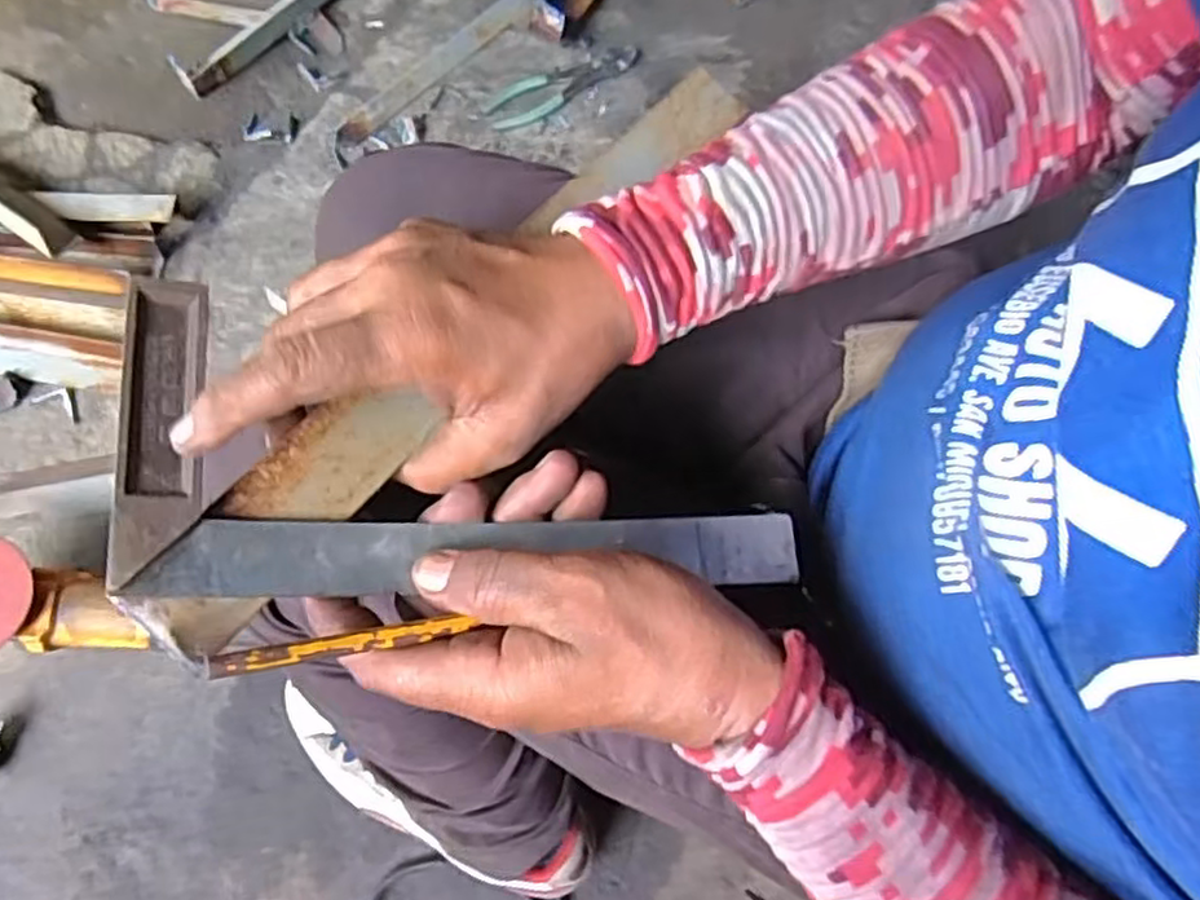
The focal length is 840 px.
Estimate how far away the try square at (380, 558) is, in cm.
31.3
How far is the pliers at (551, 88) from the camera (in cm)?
98.9
